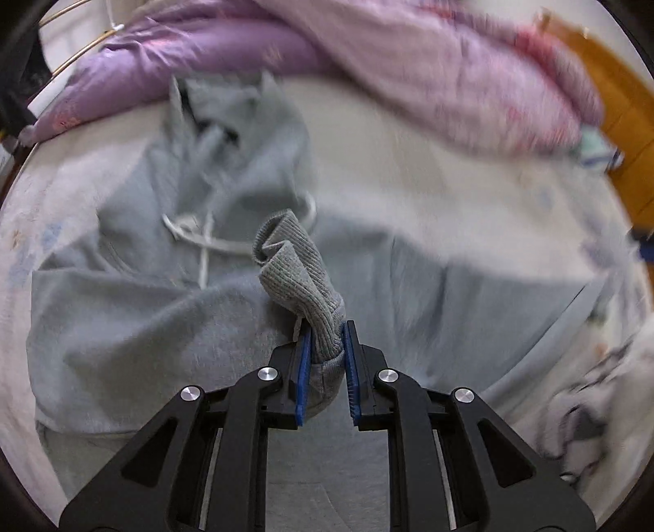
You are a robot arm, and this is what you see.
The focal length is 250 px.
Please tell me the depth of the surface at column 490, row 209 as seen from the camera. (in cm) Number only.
29.1

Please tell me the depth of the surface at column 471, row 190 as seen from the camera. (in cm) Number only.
29.9

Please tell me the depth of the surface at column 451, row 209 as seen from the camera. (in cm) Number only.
27.7

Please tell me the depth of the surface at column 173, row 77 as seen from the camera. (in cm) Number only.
28.3

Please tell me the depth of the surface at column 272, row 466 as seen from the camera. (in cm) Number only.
15.0

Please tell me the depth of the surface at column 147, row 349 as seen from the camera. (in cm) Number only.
15.7

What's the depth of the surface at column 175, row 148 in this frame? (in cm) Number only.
26.2

